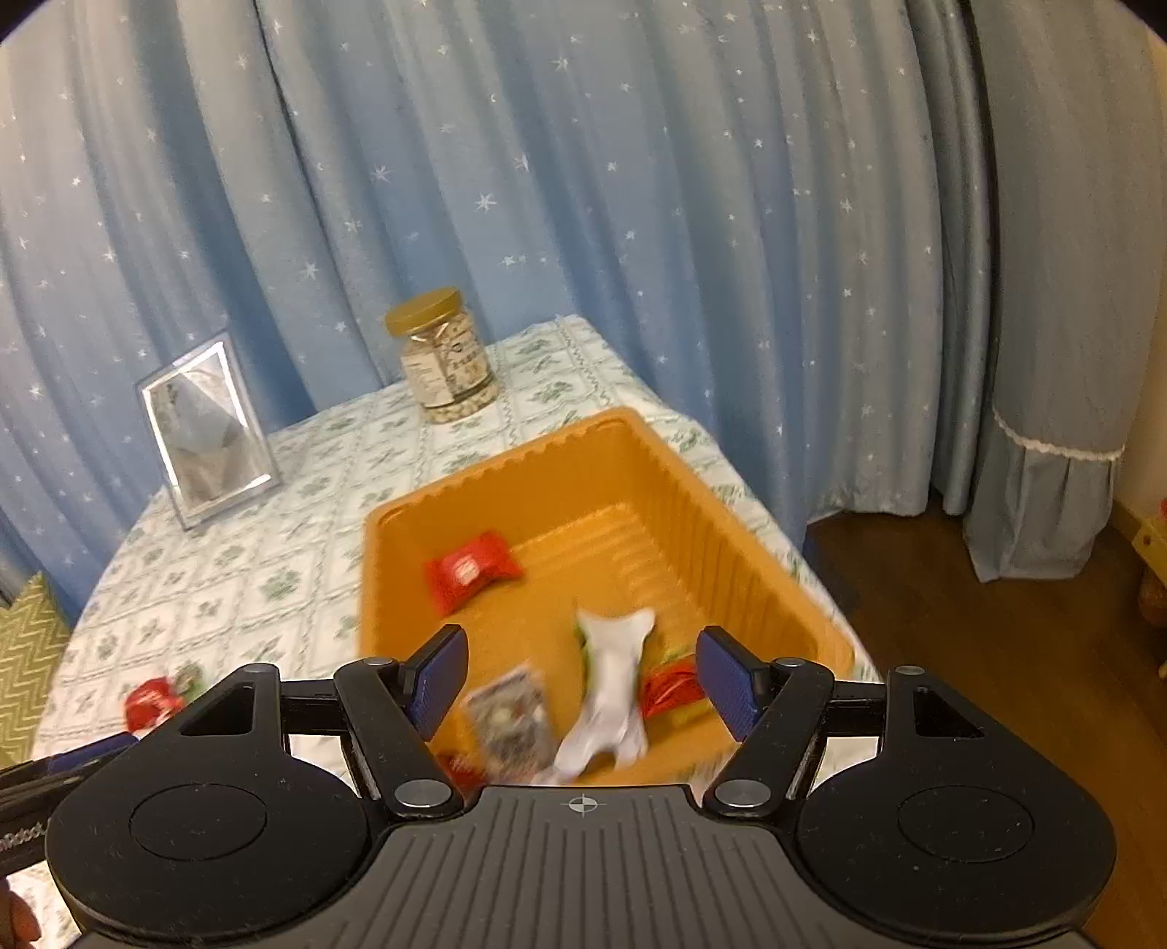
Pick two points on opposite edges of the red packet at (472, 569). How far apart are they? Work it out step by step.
True span ~ 6.4 cm
Opposite edges: (431, 592), (509, 551)
Apparent span = sqrt((509 - 431)**2 + (592 - 551)**2) = 88 px
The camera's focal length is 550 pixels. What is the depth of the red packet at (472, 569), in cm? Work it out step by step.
Depth = focal length * true span / apparent span = 550 * 6.4 / 88 = 40.0 cm
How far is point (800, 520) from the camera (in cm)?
123.4
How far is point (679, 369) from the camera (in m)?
1.01
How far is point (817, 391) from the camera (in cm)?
111.7
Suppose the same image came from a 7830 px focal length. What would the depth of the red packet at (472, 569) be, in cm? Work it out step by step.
Depth = focal length * true span / apparent span = 7830 * 6.4 / 88 = 569.5 cm
